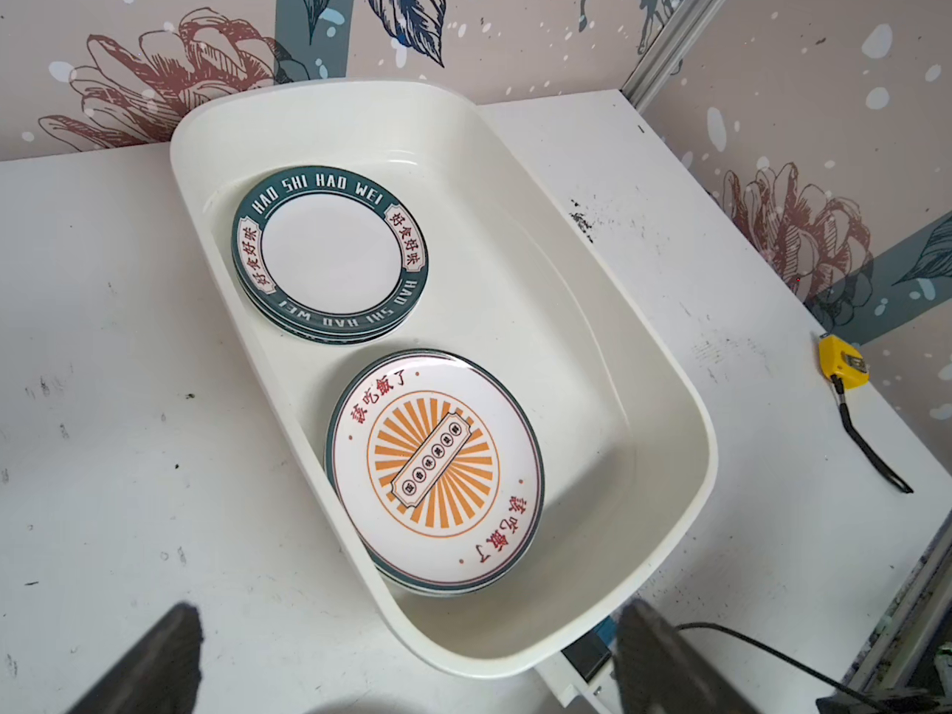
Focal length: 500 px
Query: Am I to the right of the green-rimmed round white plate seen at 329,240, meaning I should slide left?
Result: yes
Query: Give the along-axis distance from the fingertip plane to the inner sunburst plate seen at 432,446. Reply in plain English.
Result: Looking down the gripper's axis, the fingertips are behind the inner sunburst plate seen at 432,446 by 268 millimeters.
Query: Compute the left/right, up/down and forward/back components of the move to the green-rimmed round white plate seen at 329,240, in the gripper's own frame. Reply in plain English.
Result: The hand-frame displacement from the fingertips to the green-rimmed round white plate seen at 329,240 is 74 millimeters left, 48 millimeters down and 402 millimeters forward.
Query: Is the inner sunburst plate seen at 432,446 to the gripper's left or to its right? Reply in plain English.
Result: Relative to the end effector, the inner sunburst plate seen at 432,446 falls on the right.
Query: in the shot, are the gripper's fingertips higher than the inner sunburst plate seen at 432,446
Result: No.
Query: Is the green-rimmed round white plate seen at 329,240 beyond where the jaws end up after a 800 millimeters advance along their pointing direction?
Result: no
